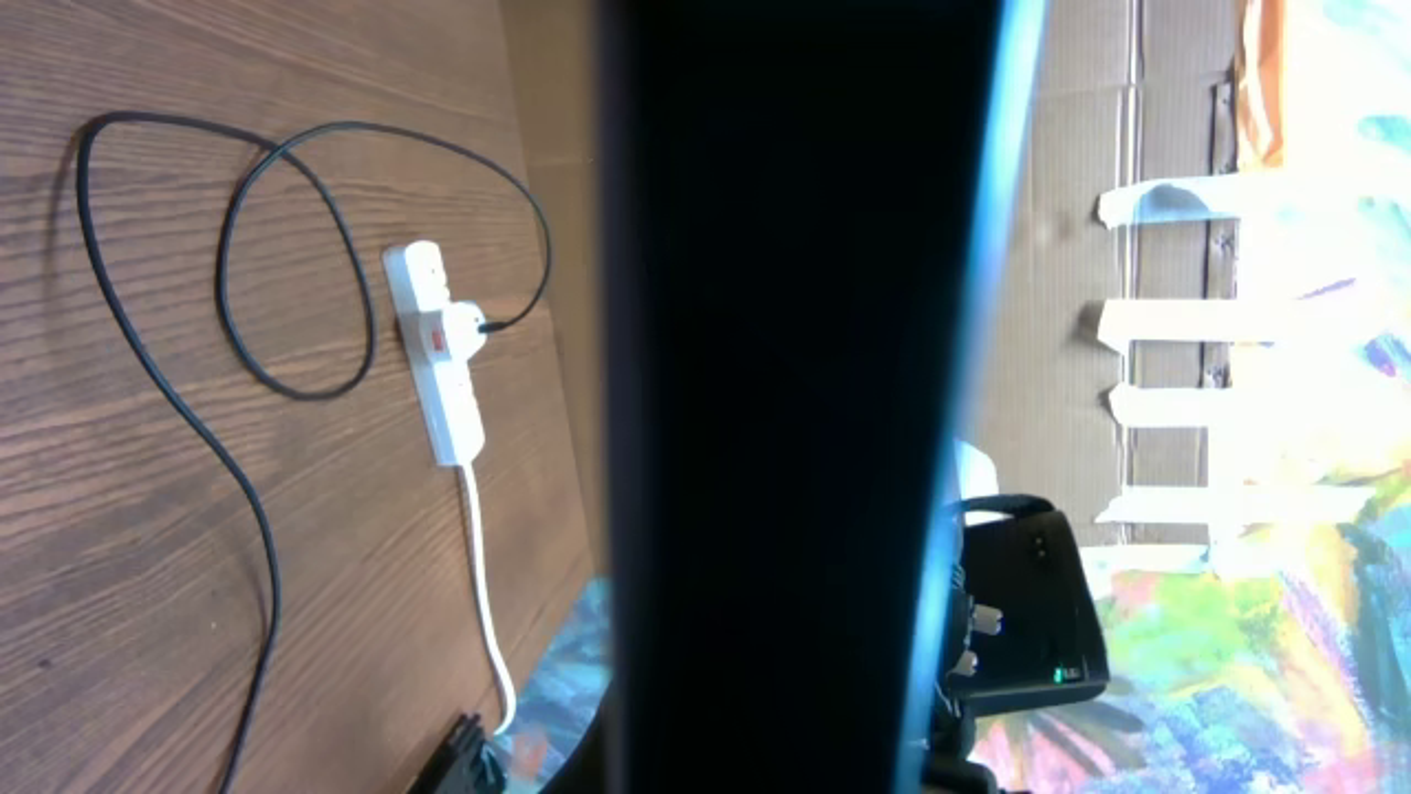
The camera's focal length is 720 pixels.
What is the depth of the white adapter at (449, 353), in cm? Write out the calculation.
Real size: about 20.5 cm
Opposite edges: (421, 240), (475, 454)
Apparent size = sqrt((475 - 421)^2 + (454 - 240)^2) = 221 px
Depth = focal length * real size / apparent size = 720 * 20.5 / 221 = 66.8 cm
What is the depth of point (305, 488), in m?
0.499
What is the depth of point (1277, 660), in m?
0.953
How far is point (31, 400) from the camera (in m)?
0.333
